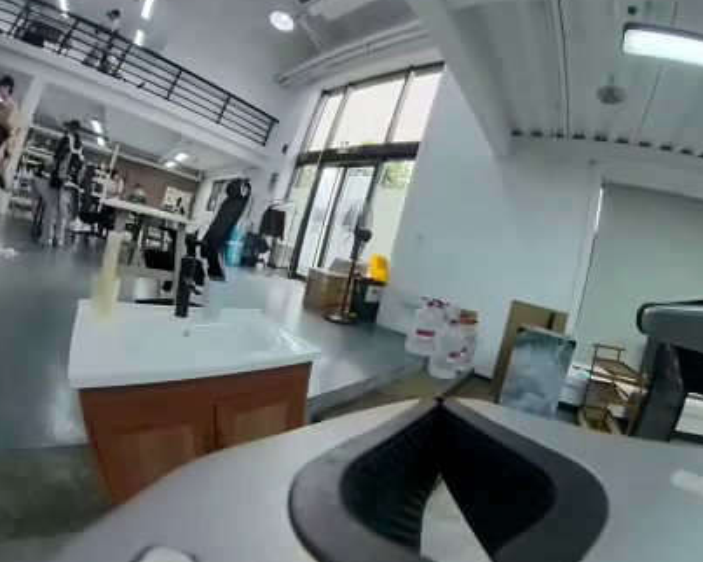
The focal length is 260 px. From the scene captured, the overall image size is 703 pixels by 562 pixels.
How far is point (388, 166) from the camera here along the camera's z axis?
4.111 m

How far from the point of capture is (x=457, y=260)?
287.2 cm

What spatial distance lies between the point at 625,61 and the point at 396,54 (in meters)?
4.072

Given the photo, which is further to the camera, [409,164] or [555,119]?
[409,164]

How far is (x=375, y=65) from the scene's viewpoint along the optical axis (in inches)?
169.83

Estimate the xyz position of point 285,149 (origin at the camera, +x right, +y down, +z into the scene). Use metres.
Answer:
(-1.574, -2.859, 5.688)

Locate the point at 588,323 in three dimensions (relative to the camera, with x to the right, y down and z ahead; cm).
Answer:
(238.2, 47.1, 196.1)

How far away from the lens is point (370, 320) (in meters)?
3.432

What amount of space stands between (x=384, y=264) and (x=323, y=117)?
13.479 feet

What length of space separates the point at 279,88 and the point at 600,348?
7.973m

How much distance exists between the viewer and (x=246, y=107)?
556.1 centimetres

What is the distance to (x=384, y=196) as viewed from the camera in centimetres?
407.5

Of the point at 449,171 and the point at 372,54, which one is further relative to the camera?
the point at 372,54

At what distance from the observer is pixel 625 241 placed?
173.8cm

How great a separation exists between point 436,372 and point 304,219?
4105 millimetres

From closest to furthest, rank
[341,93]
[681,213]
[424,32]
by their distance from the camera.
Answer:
[681,213] < [424,32] < [341,93]

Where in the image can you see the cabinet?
[196, 421]

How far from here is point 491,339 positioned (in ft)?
8.312
